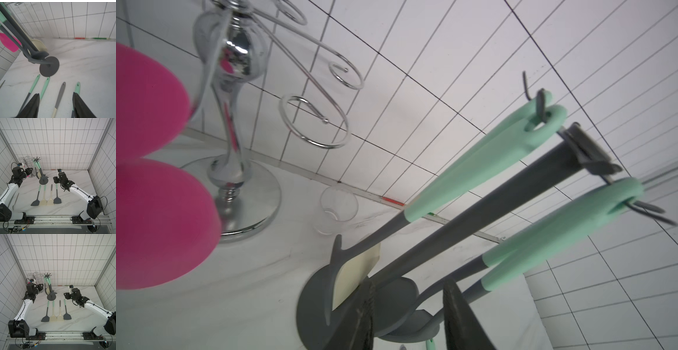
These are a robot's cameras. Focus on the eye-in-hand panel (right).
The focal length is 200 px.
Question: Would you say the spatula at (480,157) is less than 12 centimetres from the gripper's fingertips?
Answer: Yep

